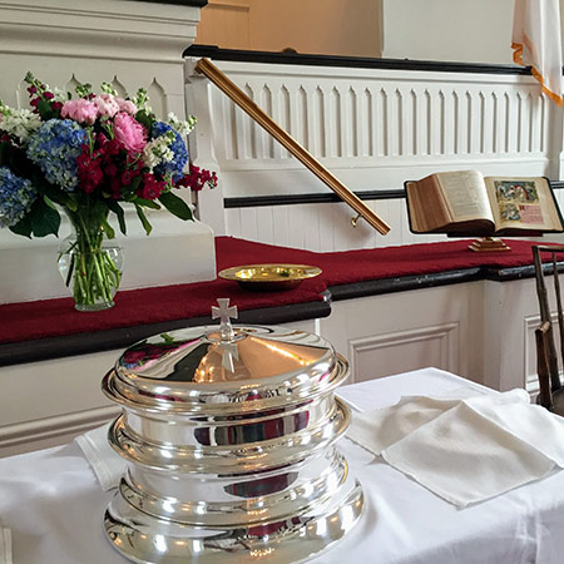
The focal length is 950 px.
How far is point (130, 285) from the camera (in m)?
2.447
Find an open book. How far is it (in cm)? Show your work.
Location: (483, 204)
Endpoints: (407, 201), (559, 211)
Size in the image = sqrt((559 - 407)^2 + (211 - 201)^2) = 152 px
Real size ≈ 50.2 cm
Depth = focal length * real size / size in the image = 950 * 50.2 / 152 = 313.8 cm
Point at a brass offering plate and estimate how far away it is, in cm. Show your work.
Location: (270, 276)
Endpoints: (219, 276), (320, 273)
Size in the image = sqrt((320 - 219)^2 + (276 - 273)^2) = 101 px
Real size ≈ 25.9 cm
Depth = focal length * real size / size in the image = 950 * 25.9 / 101 = 243.6 cm
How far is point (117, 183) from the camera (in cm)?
207.8
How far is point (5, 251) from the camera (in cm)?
227.2
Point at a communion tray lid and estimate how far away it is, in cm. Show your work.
Location: (223, 369)
Endpoints: (105, 376), (346, 364)
Size in the image = sqrt((346 - 105)^2 + (376 - 364)^2) = 241 px
Real size ≈ 34.1 cm
Depth = focal length * real size / size in the image = 950 * 34.1 / 241 = 134.4 cm
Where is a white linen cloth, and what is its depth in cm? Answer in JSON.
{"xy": [473, 443], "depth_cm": 150.5}
